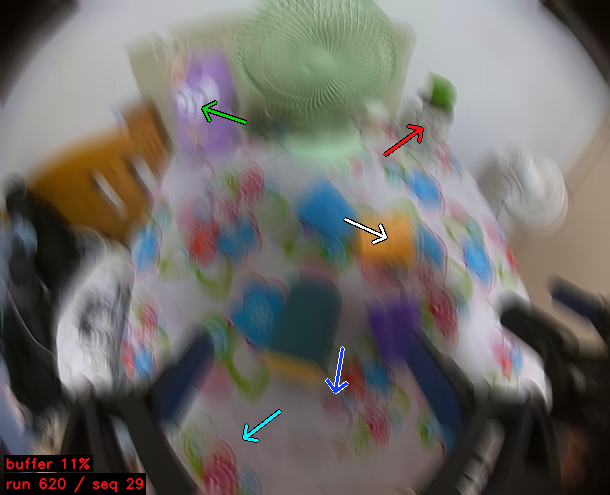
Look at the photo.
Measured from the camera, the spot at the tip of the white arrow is 286 millimeters away.
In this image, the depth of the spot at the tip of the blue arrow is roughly 254 millimeters.
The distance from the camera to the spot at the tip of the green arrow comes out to 334 millimeters.
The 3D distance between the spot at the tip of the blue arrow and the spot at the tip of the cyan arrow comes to 130 millimeters.
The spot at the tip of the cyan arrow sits 223 millimeters from the camera.
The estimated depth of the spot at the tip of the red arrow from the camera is 384 millimeters.
